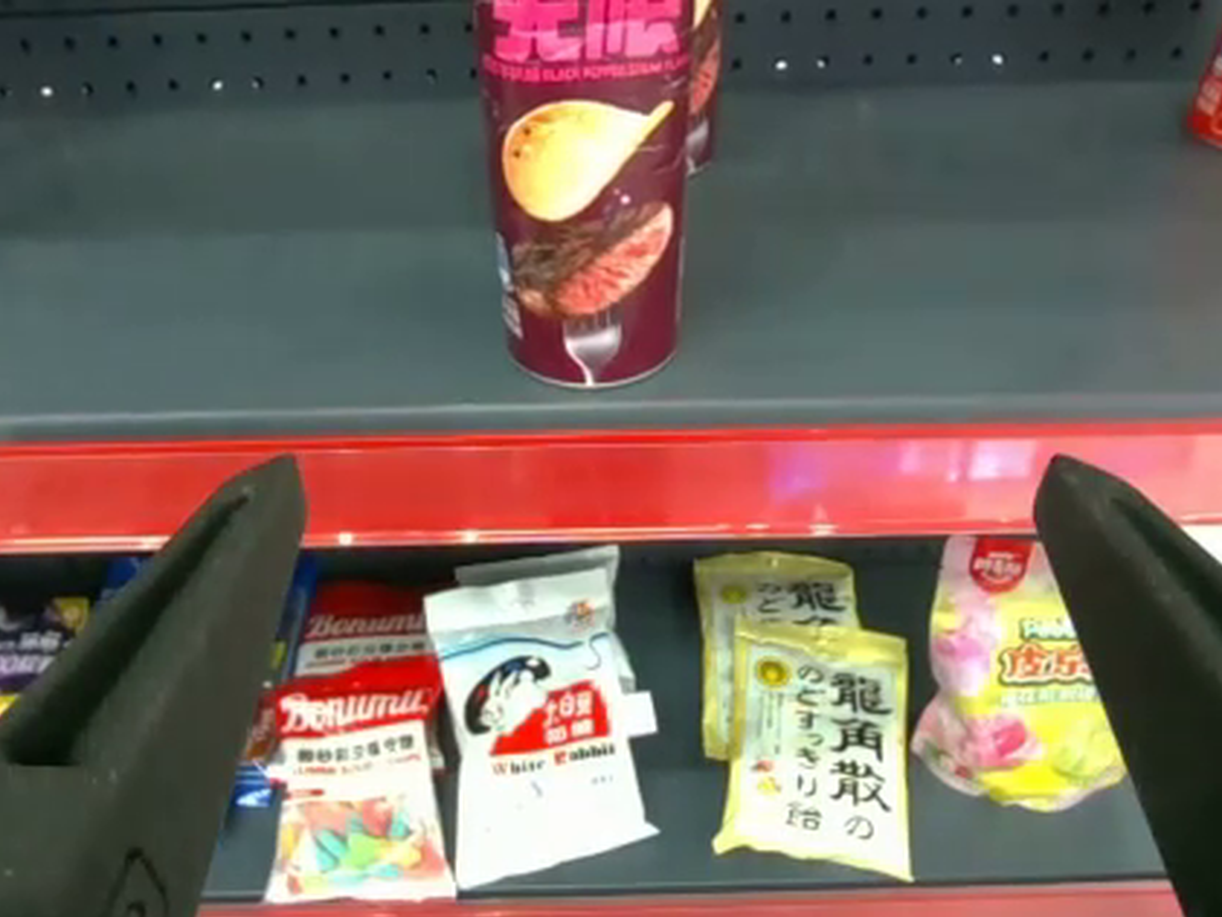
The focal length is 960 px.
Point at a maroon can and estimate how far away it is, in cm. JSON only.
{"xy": [584, 59], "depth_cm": 26.2}
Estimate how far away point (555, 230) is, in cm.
29.9
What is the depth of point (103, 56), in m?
0.529
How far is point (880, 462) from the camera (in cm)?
33.0
